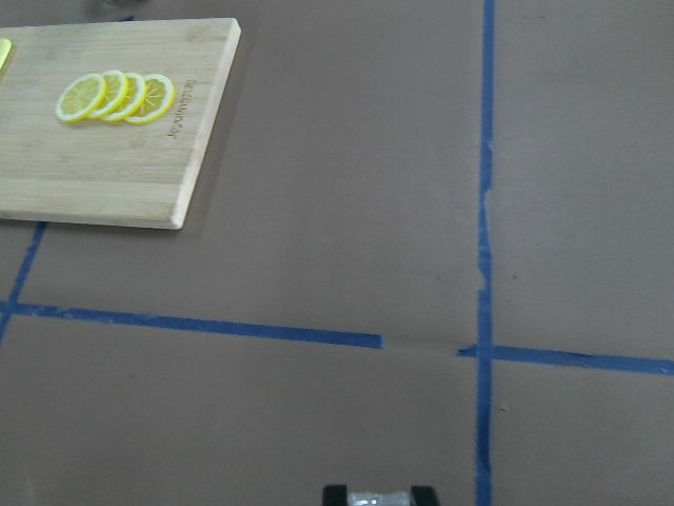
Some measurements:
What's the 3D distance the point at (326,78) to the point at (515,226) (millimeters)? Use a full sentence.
The estimated distance from the point at (515,226) to the point at (326,78) is 231 mm.

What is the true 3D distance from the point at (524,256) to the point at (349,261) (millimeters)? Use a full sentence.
The distance from the point at (524,256) to the point at (349,261) is 136 mm.

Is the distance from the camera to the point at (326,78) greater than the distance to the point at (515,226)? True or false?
True

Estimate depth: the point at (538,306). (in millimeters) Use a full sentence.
The scene depth at the point at (538,306) is 357 mm.

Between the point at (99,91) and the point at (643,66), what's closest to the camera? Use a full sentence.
Checking the point at (99,91) against the point at (643,66), the one with less depth is the point at (643,66).

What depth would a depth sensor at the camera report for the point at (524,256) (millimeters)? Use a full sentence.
The distance between the lens and the point at (524,256) is 373 mm.

